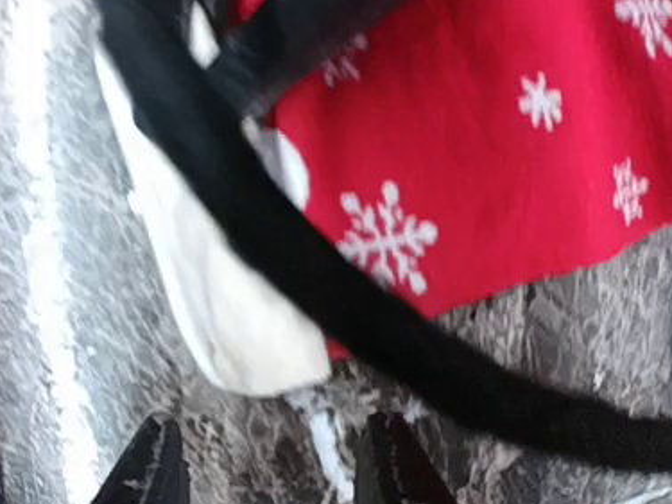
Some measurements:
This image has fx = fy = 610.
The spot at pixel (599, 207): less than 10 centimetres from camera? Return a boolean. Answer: false
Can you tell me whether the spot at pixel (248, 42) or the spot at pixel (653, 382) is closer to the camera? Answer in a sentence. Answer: Of the two, the spot at pixel (248, 42) and the spot at pixel (653, 382), the one nearest the camera is the spot at pixel (248, 42).
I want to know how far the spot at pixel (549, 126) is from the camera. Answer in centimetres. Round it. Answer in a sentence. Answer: The spot at pixel (549, 126) has a depth from the camera of 13 centimetres.
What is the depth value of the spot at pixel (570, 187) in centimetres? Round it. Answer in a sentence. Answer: The spot at pixel (570, 187) appears at a camera distance of 13 centimetres.
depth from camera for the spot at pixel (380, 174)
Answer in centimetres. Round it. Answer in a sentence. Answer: The scene depth at the spot at pixel (380, 174) is 13 centimetres.
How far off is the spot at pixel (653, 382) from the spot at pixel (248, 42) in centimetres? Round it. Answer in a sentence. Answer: The direct distance between the spot at pixel (248, 42) and the spot at pixel (653, 382) works out to 13 centimetres.
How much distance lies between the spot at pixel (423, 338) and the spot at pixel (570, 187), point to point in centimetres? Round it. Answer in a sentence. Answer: As the crow flies, the spot at pixel (423, 338) to the spot at pixel (570, 187) is 5 centimetres.
